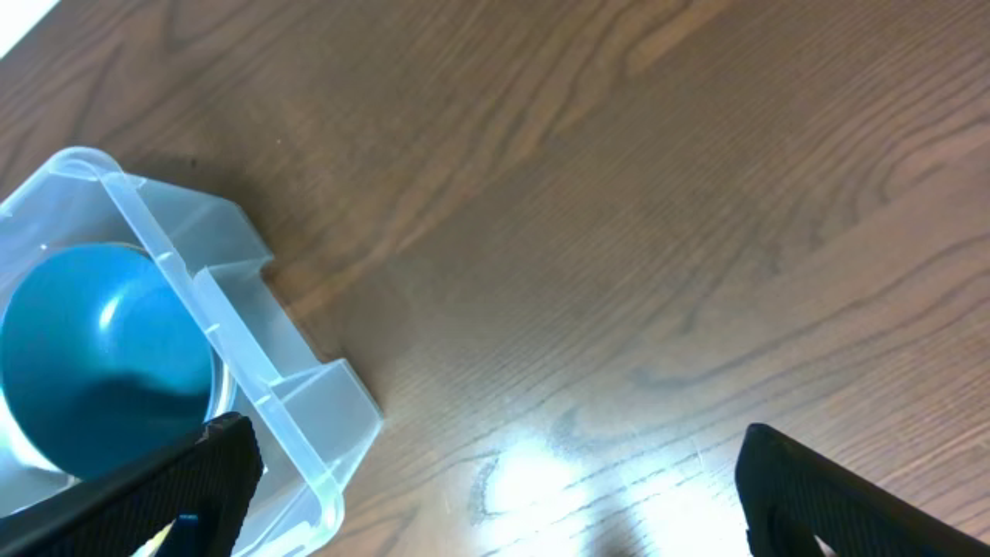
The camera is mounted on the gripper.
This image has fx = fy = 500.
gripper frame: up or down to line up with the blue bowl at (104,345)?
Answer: Go down.
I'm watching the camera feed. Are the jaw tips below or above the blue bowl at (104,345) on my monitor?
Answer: In the photo, the jaw tips are below the blue bowl at (104,345).
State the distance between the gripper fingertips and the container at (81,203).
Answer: 0.358 metres, roughly.
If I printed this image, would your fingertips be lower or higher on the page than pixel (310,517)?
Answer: In the image, the fingertips appear higher than pixel (310,517).
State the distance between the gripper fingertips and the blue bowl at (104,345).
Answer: 0.442 metres, roughly.
